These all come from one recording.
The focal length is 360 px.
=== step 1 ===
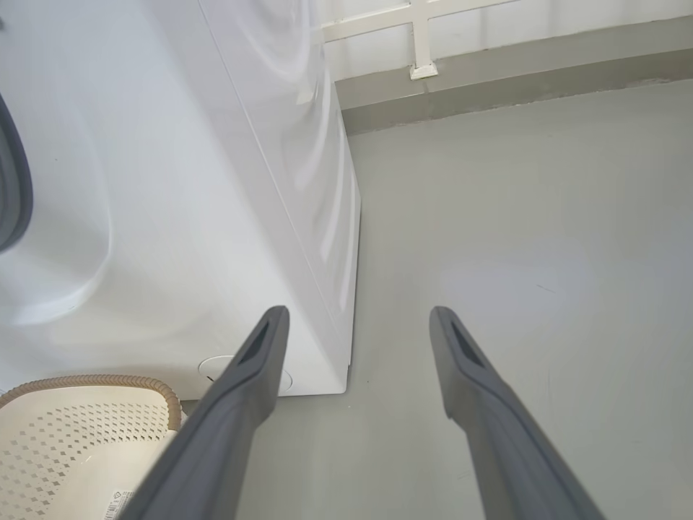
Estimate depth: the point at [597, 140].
28.4in

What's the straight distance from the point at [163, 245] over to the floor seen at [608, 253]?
22.6in

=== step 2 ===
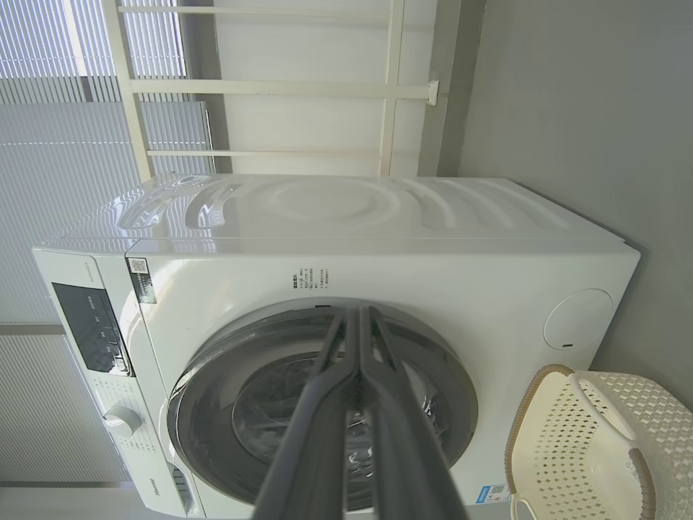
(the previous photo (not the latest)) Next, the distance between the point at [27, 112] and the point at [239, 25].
5.6in

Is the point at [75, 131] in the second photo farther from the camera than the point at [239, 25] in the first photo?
yes

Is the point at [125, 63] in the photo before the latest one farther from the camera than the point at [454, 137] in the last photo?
no

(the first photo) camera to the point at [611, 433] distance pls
13.8in

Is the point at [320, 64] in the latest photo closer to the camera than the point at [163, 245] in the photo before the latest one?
no

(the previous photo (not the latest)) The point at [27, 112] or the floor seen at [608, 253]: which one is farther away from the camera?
the floor seen at [608, 253]

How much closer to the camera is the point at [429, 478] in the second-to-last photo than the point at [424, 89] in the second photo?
30.1in

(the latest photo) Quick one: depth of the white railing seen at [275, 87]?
42.1in

